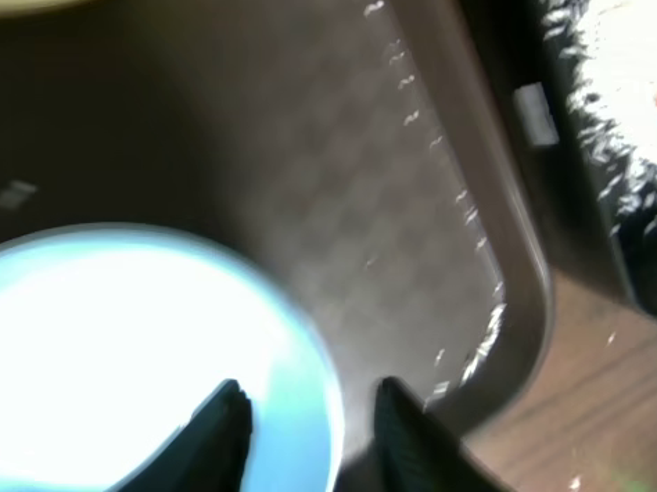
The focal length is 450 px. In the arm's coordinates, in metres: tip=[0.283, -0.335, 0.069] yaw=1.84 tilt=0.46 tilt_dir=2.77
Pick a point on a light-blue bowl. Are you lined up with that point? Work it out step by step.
Light-blue bowl: pixel (43, 365)
Going straight down, the gripper lands at: (252, 330)
Offset right in the picture ≈ -0.063 m
Offset up in the picture ≈ -0.007 m
Picture right, in the arm's axes = (cos(yaw), sin(yaw)) = (cos(1.84), sin(1.84)) = (-0.266, 0.964)
Picture up, in the arm's axes = (-sin(yaw), cos(yaw)) = (-0.964, -0.266)
Move = offset right × picture right + offset up × picture up = -0.063 × (-0.266, 0.964) + (-0.007) × (-0.964, -0.266) = (0.024, -0.059) m
Target = tip + move = (0.283, -0.335) + (0.024, -0.059) = (0.307, -0.394) m
Distance to move = √(0.024² + (-0.059)²) = 0.064 m
Lined up (within 0.02 m)? 0.064 ≥ 0.02, so no
